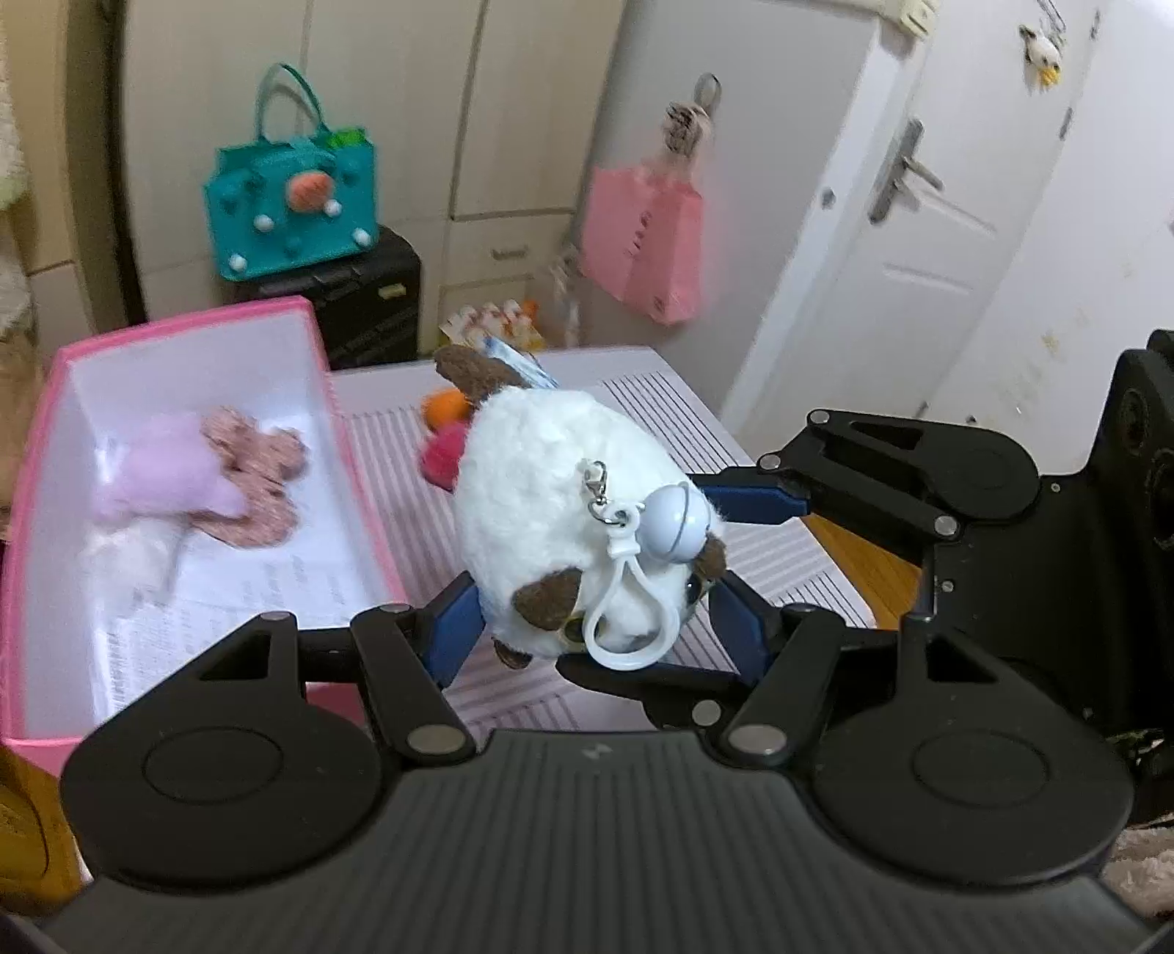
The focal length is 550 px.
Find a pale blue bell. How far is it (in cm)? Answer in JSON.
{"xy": [679, 525], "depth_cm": 13.0}
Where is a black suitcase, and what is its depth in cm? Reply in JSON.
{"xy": [367, 301], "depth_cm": 90.7}
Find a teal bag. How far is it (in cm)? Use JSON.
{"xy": [294, 199], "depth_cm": 69.8}
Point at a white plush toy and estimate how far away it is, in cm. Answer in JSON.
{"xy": [558, 507], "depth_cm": 14.1}
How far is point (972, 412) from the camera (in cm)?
144.2
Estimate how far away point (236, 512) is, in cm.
29.0
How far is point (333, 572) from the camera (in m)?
0.314
